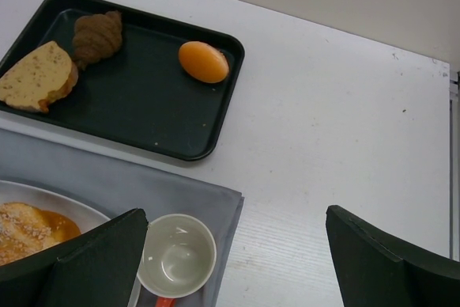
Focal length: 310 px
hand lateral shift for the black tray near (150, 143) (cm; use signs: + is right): -13.4
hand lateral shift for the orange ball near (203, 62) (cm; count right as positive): -5.8
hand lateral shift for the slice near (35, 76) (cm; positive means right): -29.5
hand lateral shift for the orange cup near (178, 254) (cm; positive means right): -7.2
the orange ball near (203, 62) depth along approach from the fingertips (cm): 35.0
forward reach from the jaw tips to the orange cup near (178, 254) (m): 0.076
